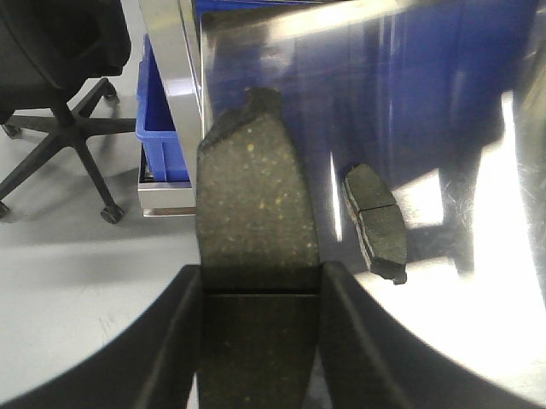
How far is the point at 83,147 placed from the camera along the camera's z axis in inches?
51.30

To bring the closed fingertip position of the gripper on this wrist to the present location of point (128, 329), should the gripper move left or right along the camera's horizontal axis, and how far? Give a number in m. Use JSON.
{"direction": "left", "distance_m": 0.026}

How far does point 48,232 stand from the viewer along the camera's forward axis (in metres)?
1.27

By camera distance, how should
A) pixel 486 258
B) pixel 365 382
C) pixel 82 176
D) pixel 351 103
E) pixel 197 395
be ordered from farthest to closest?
pixel 82 176, pixel 351 103, pixel 486 258, pixel 197 395, pixel 365 382

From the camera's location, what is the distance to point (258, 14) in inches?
21.82

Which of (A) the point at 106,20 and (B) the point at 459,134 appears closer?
(B) the point at 459,134

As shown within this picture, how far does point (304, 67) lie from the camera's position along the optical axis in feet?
1.59

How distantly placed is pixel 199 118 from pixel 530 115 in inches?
17.95

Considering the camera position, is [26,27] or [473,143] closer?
[473,143]

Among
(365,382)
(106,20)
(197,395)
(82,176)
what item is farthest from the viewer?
(82,176)

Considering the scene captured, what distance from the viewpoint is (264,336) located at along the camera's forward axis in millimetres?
113

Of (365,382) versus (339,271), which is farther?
(339,271)

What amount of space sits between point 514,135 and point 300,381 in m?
0.39

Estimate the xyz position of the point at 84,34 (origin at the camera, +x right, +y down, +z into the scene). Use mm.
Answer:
(-409, -357, 993)

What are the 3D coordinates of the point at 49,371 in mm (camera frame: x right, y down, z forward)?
(-509, 448, 1033)

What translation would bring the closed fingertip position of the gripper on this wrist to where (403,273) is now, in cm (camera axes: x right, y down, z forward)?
(10.9, 3.7, 20.3)

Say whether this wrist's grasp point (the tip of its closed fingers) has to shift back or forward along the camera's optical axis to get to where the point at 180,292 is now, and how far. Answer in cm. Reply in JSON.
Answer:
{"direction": "back", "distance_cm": 2.3}

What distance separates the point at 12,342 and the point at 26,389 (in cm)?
13.2

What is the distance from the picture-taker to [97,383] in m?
0.06

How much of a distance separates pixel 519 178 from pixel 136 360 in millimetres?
395

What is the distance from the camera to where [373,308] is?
94 mm

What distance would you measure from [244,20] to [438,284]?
40.2cm

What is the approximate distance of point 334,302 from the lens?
0.335 feet

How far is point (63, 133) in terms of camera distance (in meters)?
1.30

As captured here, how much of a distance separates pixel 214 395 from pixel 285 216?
5.5 cm

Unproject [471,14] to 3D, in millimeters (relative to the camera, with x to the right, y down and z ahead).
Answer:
(272, -223, 544)

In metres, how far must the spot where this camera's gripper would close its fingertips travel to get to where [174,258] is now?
1.13
